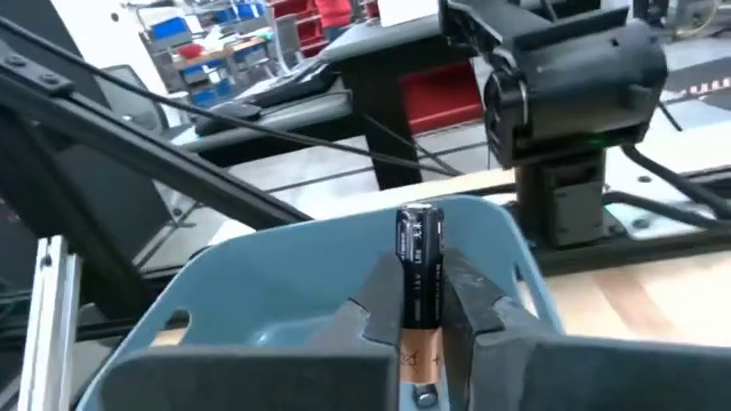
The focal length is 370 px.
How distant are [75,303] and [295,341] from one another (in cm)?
16.9

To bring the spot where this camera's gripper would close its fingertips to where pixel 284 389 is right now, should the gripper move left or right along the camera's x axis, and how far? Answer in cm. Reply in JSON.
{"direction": "left", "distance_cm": 1.9}

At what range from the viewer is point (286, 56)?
3.58 metres

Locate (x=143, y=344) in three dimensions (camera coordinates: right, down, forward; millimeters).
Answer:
(-122, 73, 196)

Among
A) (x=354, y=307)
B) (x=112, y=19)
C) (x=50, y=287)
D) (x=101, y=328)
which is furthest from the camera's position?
(x=112, y=19)

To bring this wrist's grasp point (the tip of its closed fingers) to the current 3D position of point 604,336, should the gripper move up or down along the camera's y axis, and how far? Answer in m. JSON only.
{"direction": "down", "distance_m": 0.058}

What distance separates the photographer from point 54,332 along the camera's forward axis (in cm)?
25.5

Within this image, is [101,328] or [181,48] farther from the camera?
[181,48]

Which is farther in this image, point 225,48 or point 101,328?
point 225,48

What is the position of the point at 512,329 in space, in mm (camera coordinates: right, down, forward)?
(24, 21, 63)

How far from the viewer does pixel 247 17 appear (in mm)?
3886

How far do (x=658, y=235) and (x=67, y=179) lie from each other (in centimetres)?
40.8

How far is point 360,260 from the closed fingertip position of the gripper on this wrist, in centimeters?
14.1

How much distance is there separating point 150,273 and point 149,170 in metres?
0.15

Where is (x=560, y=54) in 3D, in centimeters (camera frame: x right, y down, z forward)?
(10.0, -8.1, 19.4)

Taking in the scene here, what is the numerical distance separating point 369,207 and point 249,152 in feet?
1.09

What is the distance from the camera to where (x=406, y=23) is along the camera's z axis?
2.076 ft

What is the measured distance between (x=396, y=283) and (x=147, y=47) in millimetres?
4100

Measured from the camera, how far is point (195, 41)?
10.951 feet

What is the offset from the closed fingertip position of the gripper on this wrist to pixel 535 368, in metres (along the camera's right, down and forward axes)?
(0.009, 0.000, -0.066)

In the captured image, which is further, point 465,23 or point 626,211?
point 465,23

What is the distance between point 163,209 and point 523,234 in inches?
101.51

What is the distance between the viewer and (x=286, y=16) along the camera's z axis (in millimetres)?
3484

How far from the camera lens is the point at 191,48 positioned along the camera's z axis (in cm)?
322.0

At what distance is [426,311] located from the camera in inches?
3.43

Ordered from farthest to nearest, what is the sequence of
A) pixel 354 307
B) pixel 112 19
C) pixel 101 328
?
pixel 112 19 → pixel 101 328 → pixel 354 307

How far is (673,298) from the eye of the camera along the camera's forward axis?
0.718ft
